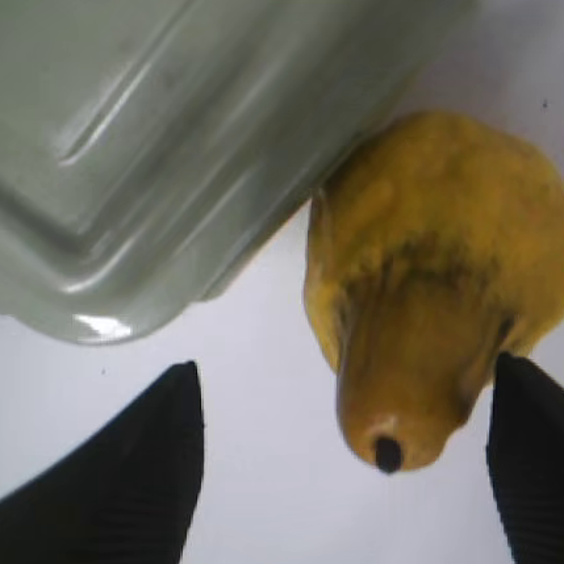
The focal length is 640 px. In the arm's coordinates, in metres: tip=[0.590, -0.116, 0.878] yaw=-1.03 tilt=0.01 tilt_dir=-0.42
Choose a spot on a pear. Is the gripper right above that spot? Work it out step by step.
Pear: at (443, 280)
Where the gripper would land: (347, 404)
Offset right in the image ≈ 0.019 m
Offset up in the image ≈ 0.019 m
Image right, in the arm's axes = (cos(yaw), sin(yaw)) = (cos(-1.03), sin(-1.03)) = (0.515, -0.857)
Image up, in the arm's axes = (-sin(yaw), cos(yaw)) = (0.857, 0.515)
Move = offset right × image right + offset up × image up = 0.019 × (0.515, -0.857) + 0.019 × (0.857, 0.515) = (0.026, -0.006) m
Goal = tip + move = (0.590, -0.116) + (0.026, -0.006) = (0.616, -0.122) m
Distance to move = √(0.026² + (-0.006)²) = 0.027 m
Lined up (within 0.02 m)? 0.027 ≥ 0.02, so no
